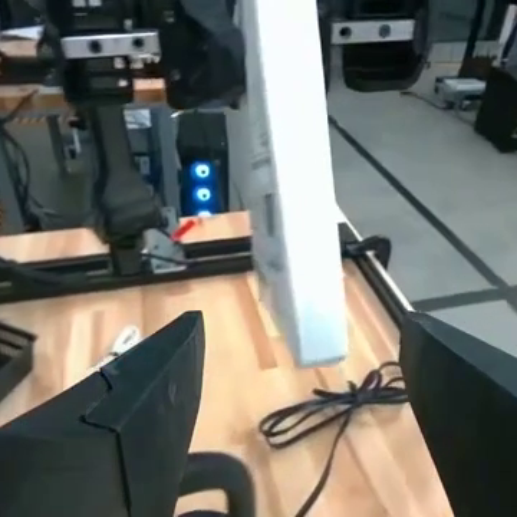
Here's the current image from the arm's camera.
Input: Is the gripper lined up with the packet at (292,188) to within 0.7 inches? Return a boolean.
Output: false
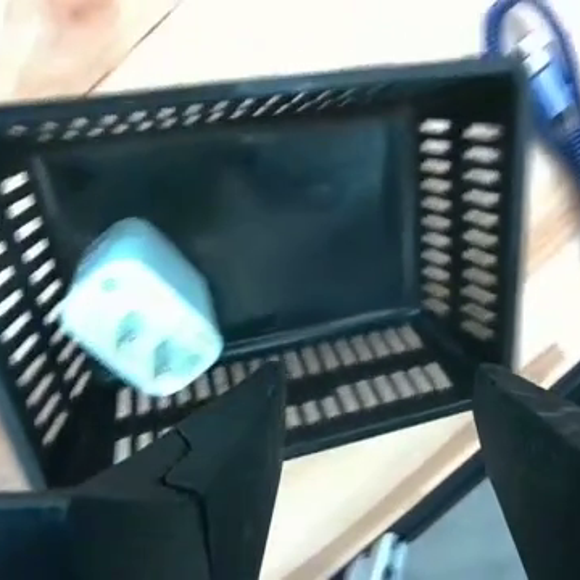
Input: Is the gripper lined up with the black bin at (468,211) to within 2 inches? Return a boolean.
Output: true
